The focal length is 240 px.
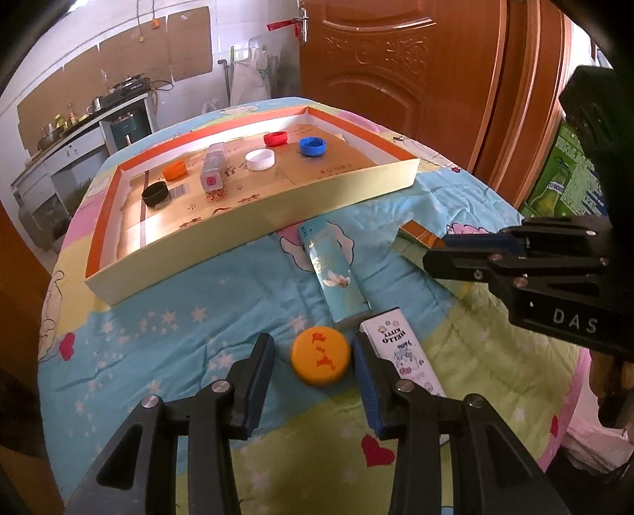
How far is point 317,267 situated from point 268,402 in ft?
0.271

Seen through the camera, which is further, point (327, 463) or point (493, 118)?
point (493, 118)

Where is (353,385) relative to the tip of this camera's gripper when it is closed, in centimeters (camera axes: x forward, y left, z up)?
(-1.7, -2.0, -2.0)

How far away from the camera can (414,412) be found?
0.206 feet

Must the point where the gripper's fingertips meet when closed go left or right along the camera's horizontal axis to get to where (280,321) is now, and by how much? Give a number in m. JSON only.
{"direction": "left", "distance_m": 0.019}

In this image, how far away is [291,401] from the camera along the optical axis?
4.24 inches

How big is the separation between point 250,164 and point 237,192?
39mm

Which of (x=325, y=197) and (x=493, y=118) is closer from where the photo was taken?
(x=325, y=197)

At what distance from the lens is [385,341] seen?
4.56 inches

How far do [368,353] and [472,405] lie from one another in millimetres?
50

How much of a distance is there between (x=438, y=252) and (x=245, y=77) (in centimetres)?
154.7

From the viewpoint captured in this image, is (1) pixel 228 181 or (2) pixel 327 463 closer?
(2) pixel 327 463

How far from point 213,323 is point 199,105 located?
2.078 metres

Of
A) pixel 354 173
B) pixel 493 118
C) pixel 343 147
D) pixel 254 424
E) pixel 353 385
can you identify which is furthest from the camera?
pixel 493 118

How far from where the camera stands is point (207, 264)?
15.9cm

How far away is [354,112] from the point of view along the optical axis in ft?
2.306

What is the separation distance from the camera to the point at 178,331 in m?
0.127

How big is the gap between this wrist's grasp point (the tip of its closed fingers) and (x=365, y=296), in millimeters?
38

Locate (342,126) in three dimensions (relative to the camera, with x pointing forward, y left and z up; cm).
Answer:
(27.5, -3.7, 19.8)

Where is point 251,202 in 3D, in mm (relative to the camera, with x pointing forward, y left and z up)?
(148, 40, 48)

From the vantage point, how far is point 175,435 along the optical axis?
0.062m

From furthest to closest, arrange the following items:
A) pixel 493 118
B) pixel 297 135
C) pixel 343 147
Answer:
pixel 493 118 → pixel 297 135 → pixel 343 147

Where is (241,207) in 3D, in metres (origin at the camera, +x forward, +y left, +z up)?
(0.146, 0.047, 0.044)

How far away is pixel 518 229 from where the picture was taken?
0.111 m

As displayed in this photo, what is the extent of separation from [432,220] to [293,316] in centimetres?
14.5

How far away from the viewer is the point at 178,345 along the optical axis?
12.2 centimetres

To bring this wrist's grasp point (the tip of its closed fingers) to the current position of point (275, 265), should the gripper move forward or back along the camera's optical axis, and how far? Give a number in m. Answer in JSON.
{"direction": "forward", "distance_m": 0.027}
